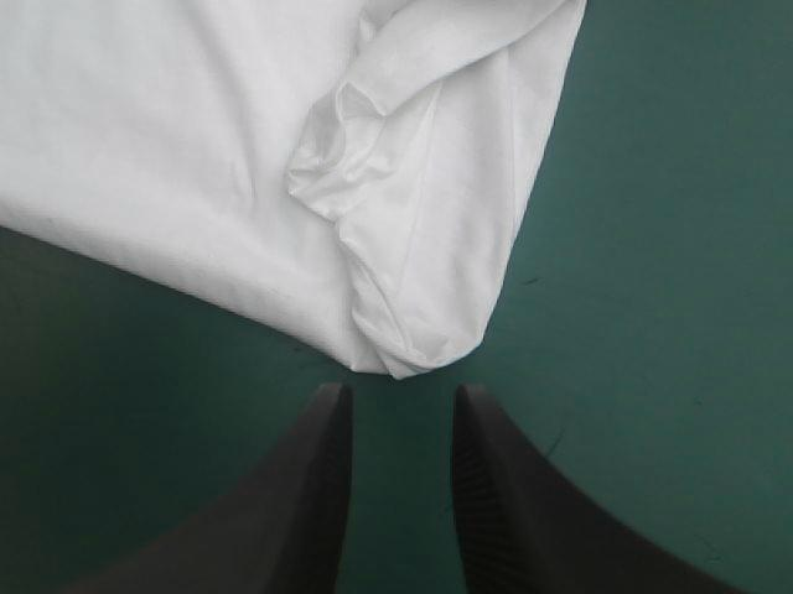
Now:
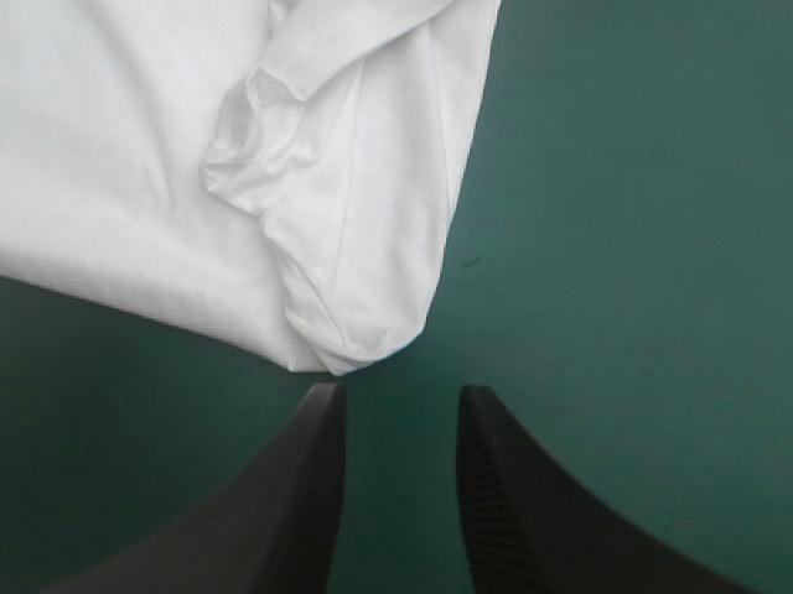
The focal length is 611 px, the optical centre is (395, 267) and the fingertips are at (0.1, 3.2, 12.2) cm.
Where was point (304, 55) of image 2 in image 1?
[388, 73]
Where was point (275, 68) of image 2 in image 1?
[361, 84]
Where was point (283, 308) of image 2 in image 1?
[351, 310]
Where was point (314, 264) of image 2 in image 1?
[383, 270]
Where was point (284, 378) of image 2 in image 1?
[344, 376]
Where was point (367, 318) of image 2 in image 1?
[429, 326]
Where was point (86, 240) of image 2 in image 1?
[174, 231]
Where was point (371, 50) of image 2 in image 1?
[451, 71]
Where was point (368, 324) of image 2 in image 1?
[430, 332]
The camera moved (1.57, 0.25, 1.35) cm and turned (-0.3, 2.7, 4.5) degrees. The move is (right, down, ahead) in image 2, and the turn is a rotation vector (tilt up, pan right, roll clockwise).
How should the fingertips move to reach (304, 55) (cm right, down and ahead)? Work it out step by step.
Same point in image 1: (388, 73)
Lens distortion: small
With the camera's turn undone = (388, 73) rotated by (0.3, -2.7, -4.5) degrees = (344, 71)
Shift in x = 344 - 304 = 40 px
Pixels from centre = 344 - 395 = -51 px
Depth = (focal length * move right - pixels from centre * move ahead) / shift = (611 * 1.57 - (-51) * 1.35) / 40 = (959.27 - (-68.85)) / 40 = 1028.12 / 40 = 25.7 cm
Right of the camera = (x - centre x) * depth / focal length = (304 - 395) * 25.7 / 611 = -3.8 cm
Down from the camera = (y - centre y) * depth / focal length = (55 - 267) * 25.7 / 611 = -8.9 cm
From the fingertips = (right, down, depth) - fingertips = (-3.8, -8.9, 25.7) - (0.1, 3.2, 12.2) = (-3.9, -12.1, 13.5) cm
Between the fingers? no
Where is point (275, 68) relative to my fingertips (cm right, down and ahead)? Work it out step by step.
Same point in image 1: (361, 84)
Lens distortion: small
With the camera's turn undone = (361, 84) rotated by (0.3, -2.7, -4.5) degrees = (317, 84)
Shift in x = 317 - 275 = 42 px
Pixels from centre = 317 - 395 = -78 px
Depth = (focal length * move right - pixels from centre * move ahead) / shift = (611 * 1.57 - (-78) * 1.35) / 42 = (959.27 - (-105.3)) / 42 = 1064.57 / 42 = 25.3 cm
Right of the camera = (x - centre x) * depth / focal length = (275 - 395) * 25.3 / 611 = -5.0 cm
Down from the camera = (y - centre y) * depth / focal length = (68 - 267) * 25.3 / 611 = -8.2 cm
From the fingertips = (right, down, depth) - fingertips = (-5.0, -8.2, 25.3) - (0.1, 3.2, 12.2) = (-5.1, -11.4, 13.1) cm
Between the fingers? no
